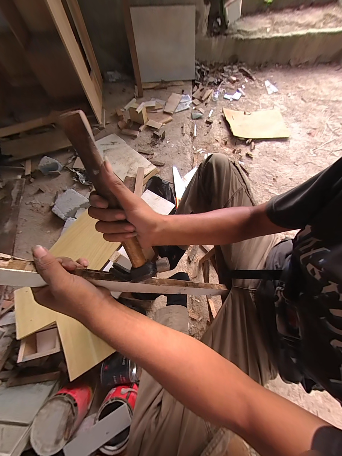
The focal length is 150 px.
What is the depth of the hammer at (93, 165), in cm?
22.7
